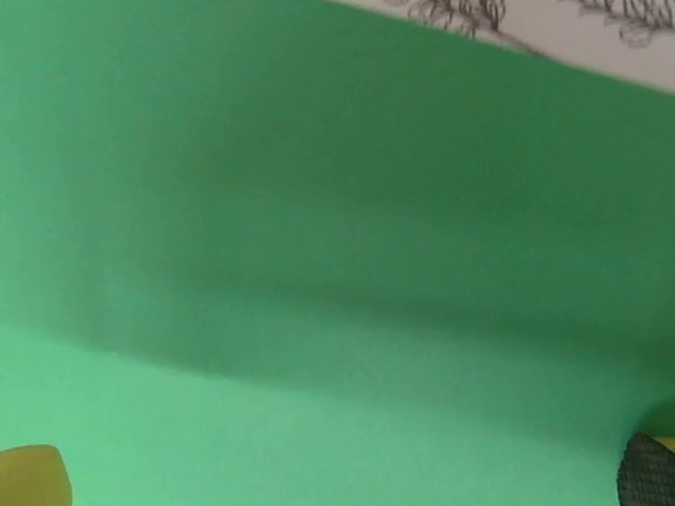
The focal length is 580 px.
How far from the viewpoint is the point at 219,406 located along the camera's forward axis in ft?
0.369

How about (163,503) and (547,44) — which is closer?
(547,44)

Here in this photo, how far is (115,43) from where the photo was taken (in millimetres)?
95

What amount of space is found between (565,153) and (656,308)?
0.027 meters

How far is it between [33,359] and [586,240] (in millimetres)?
111

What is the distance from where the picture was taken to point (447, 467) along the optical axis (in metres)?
0.103

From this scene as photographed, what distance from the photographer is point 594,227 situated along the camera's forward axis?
0.084 m

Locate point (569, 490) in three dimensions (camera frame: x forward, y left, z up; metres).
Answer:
(0.098, -0.040, -0.041)

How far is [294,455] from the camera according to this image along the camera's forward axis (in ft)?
0.365

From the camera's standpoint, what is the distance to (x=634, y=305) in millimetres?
86

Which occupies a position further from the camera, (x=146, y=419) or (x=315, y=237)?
(x=146, y=419)

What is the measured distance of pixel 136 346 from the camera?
11.4cm

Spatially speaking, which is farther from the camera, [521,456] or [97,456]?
[97,456]

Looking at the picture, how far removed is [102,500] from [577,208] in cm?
11.8

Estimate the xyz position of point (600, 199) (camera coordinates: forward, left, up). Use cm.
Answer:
(8.3, -3.8, 0.8)

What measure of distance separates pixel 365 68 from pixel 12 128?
68 millimetres

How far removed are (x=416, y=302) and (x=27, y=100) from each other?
0.078 m

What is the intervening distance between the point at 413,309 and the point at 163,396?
0.055 metres

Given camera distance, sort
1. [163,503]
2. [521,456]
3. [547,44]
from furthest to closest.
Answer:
[163,503], [521,456], [547,44]

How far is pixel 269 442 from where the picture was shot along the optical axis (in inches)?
4.41

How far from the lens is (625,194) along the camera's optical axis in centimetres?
8.2

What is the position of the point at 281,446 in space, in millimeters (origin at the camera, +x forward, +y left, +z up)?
(112, 11, -37)

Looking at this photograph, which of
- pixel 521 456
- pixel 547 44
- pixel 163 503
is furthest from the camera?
pixel 163 503
